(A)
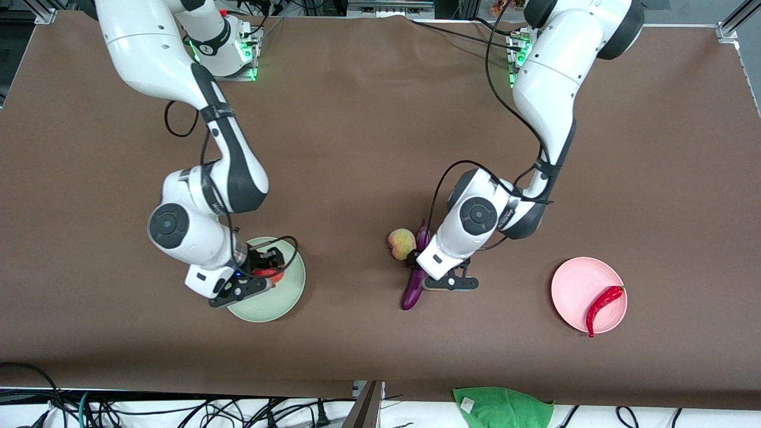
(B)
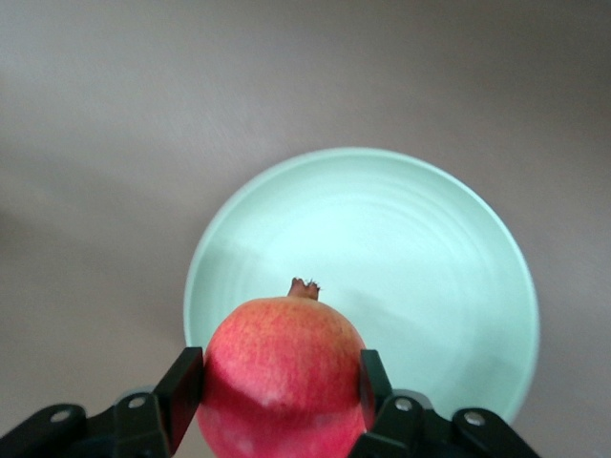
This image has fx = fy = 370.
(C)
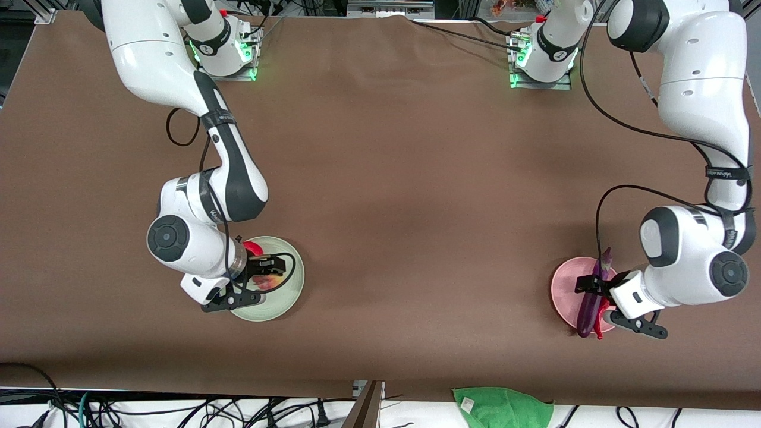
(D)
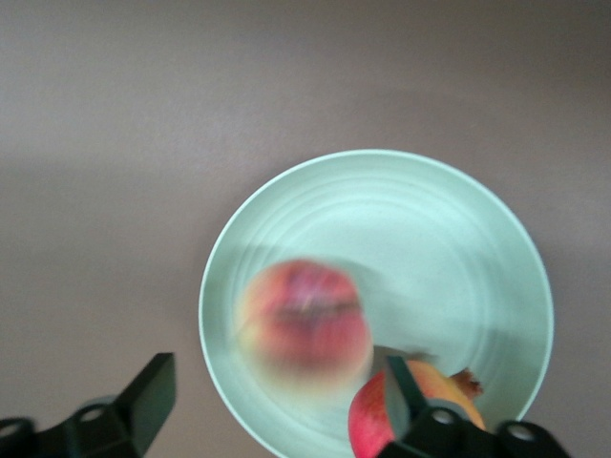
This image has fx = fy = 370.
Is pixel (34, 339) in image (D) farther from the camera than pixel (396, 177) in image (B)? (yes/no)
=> yes
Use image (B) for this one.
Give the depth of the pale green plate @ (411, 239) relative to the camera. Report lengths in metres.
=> 0.255 meters
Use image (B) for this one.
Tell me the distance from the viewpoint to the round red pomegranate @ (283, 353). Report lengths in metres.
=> 0.138 meters
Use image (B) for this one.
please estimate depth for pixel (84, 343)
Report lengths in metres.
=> 0.291 meters
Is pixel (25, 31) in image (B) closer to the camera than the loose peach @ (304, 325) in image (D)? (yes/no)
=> no
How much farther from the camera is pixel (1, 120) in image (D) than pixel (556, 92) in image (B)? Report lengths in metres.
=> 0.041 meters
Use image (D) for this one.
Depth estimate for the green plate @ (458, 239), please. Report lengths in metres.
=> 0.248 meters
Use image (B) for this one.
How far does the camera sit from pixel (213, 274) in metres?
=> 0.260 meters
